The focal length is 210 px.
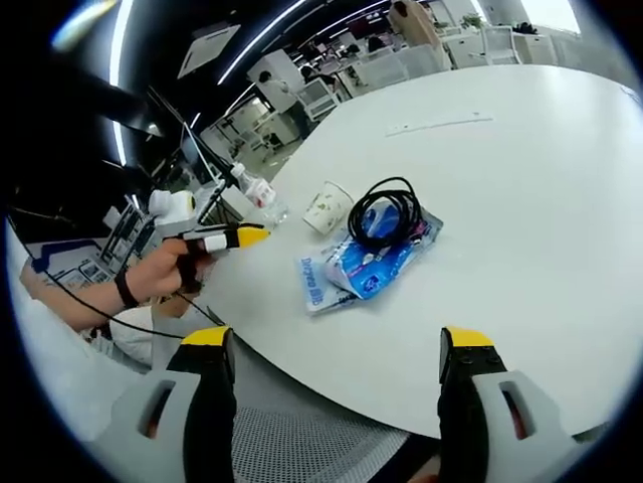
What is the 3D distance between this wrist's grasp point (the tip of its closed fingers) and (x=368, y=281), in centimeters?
12.9

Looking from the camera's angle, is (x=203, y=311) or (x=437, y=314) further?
(x=203, y=311)

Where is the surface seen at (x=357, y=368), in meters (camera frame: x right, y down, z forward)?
(0.030, 0.153, 0.208)

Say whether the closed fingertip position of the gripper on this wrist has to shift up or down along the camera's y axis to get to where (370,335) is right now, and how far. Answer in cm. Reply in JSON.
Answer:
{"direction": "down", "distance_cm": 6.2}

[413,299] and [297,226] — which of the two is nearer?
[413,299]

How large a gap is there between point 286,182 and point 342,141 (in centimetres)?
22.7

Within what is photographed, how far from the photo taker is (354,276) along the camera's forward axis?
26.9cm

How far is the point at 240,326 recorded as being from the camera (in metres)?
0.36

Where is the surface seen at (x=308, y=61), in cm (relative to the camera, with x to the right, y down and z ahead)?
(-40.3, -315.4, 289.0)

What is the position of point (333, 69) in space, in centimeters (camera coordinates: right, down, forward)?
(3.2, -279.0, 278.3)

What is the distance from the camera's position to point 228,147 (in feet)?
14.75

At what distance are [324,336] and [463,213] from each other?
25.4cm

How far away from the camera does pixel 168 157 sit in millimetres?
3763

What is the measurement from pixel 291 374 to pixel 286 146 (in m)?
4.56

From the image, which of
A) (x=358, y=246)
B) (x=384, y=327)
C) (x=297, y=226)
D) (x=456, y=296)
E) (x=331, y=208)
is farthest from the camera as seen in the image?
(x=297, y=226)

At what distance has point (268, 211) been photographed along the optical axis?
485 mm

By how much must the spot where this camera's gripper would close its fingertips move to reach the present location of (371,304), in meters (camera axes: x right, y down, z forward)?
(0.039, 0.031, 0.127)

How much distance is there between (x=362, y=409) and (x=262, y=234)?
26.7cm

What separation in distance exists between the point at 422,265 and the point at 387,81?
115.9 centimetres

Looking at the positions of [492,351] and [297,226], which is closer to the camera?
[492,351]

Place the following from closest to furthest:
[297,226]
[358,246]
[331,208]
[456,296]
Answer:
1. [456,296]
2. [358,246]
3. [331,208]
4. [297,226]

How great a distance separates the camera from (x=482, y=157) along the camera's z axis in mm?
287

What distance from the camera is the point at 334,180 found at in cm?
50.5

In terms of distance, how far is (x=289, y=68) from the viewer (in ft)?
11.45

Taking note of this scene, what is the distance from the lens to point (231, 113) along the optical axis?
13.605 feet

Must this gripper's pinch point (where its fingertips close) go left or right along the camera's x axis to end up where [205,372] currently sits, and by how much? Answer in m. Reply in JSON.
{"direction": "left", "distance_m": 0.063}

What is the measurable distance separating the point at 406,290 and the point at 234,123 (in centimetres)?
550.0
